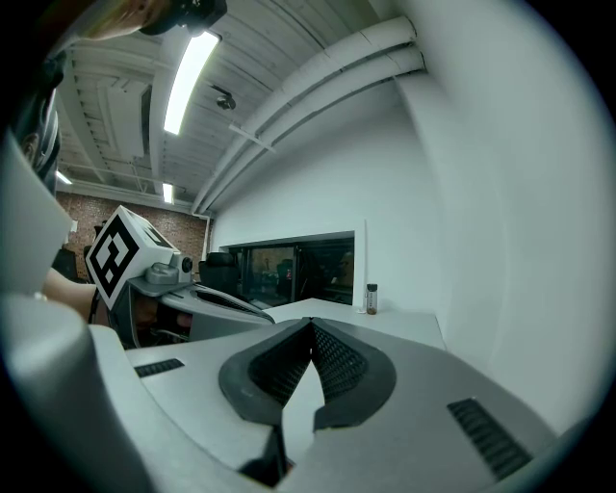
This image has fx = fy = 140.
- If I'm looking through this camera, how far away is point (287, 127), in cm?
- Close to 124.1 cm.
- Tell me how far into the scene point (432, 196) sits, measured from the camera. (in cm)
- Point (432, 196) sits about 81.5 cm away.
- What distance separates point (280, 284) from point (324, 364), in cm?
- About 212.0 cm.
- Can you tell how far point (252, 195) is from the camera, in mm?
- Around 2358 mm.
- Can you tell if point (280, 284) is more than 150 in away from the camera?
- no
